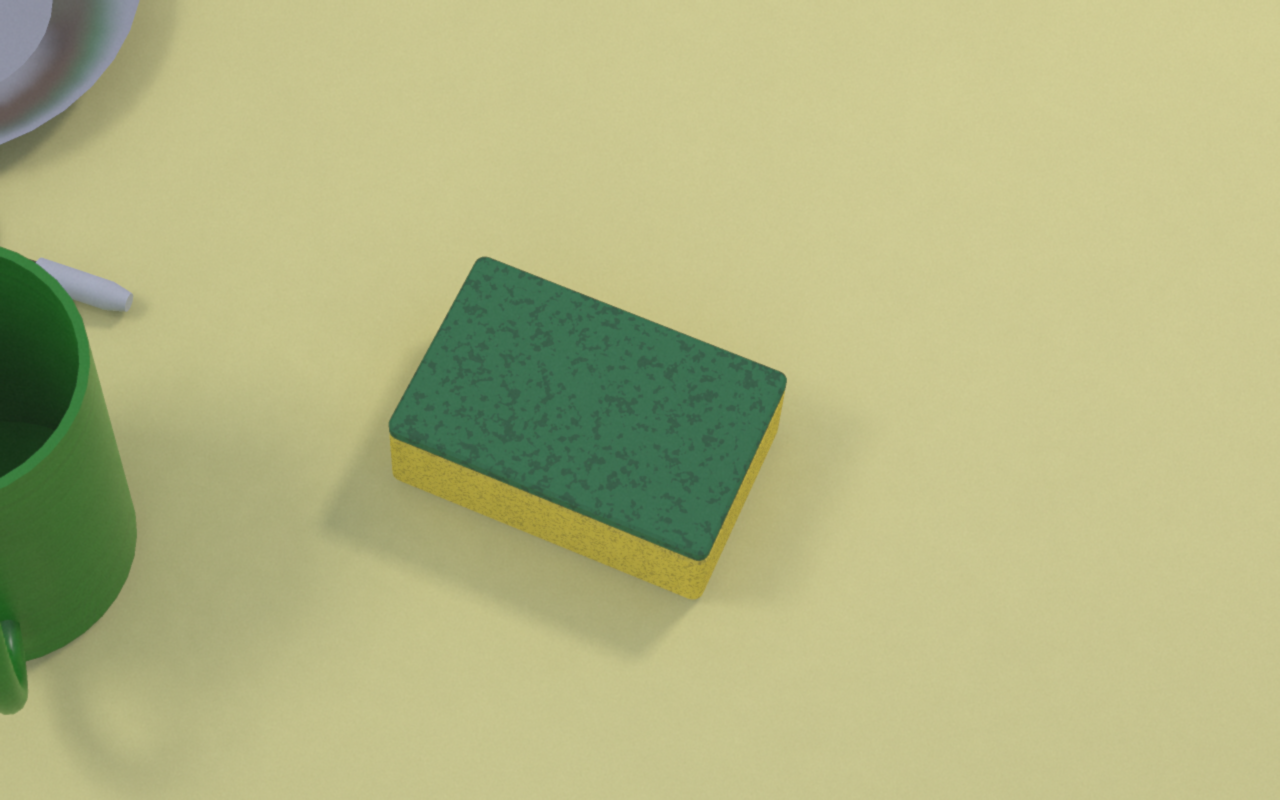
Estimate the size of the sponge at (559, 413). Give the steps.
Real size ≈ 10.9 cm
Opposite edges: (423, 358), (749, 491)
Size in the image = √((749 − 423)² + (491 − 358)²) = 352 px
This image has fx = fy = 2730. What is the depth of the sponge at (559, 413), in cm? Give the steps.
Depth = focal length × real size / size in the image = 2730 × 10.9 / 352 = 84.5 cm
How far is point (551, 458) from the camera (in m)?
0.831
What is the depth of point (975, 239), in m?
0.917
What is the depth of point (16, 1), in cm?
93.9
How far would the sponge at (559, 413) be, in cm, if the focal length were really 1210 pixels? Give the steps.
Depth = focal length × real size / size in the image = 1210 × 10.9 / 352 = 37.5 cm
